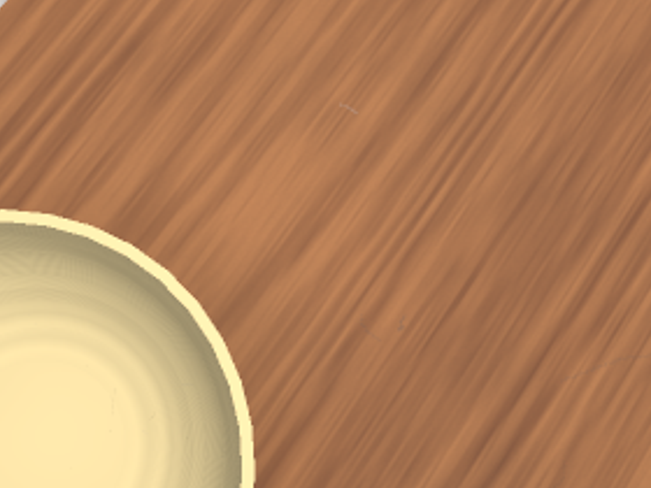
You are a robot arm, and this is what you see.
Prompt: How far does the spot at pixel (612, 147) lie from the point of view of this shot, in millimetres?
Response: About 233 mm from the camera.

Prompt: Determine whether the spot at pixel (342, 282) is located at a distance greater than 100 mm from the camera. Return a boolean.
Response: true

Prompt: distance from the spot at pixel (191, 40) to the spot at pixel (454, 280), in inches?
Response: approx 4.5 in

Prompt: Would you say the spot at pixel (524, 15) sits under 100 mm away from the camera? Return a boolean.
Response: false

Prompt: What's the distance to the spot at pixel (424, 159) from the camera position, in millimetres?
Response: I'd estimate 228 mm.

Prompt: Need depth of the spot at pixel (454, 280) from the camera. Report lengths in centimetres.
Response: Approximately 22.4 cm.

